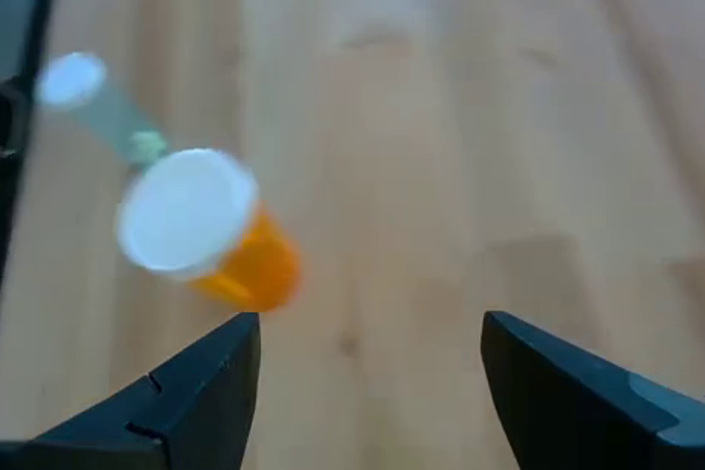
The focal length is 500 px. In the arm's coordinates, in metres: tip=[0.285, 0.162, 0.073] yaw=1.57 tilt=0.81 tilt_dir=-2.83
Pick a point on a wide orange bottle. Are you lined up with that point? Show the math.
Wide orange bottle: pixel (219, 244)
Spot straight below the gripper: (437, 392)
Gap right in the image ≈ -0.055 m
Gap up in the image ≈ 0.038 m
Image right, in the arm's axes = (cos(yaw), sin(yaw)) = (cos(1.57), sin(1.57)) = (0.001, 1.000)
Image up, in the arm's axes = (-sin(yaw), cos(yaw)) = (-1.000, 0.001)
Move = gap right · image right + gap up · image up = -0.055 · (0.001, 1.000) + 0.038 · (-1.000, 0.001) = (-0.038, -0.055) m
New position = tip + move = (0.285, 0.162) + (-0.038, -0.055) = (0.247, 0.107) m
Length of the move = √((-0.038)² + (-0.055)²) = 0.067 m
Lined up (within 0.02 m)? 0.067 ≥ 0.02, so no
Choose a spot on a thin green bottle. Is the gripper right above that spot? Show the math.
Thin green bottle: pixel (96, 97)
Spot straight below the gripper: (437, 392)
Gap right in the image ≈ -0.129 m
Gap up in the image ≈ 0.121 m
Image right, in the arm's axes = (cos(yaw), sin(yaw)) = (cos(1.57), sin(1.57)) = (0.001, 1.000)
Image up, in the arm's axes = (-sin(yaw), cos(yaw)) = (-1.000, 0.001)
Move = gap right · image right + gap up · image up = -0.129 · (0.001, 1.000) + 0.121 · (-1.000, 0.001) = (-0.121, -0.129) m
New position = tip + move = (0.285, 0.162) + (-0.121, -0.129) = (0.164, 0.033) m
Length of the move = √((-0.121)² + (-0.129)²) = 0.177 m
Lined up (within 0.02 m)? 0.177 ≥ 0.02, so no
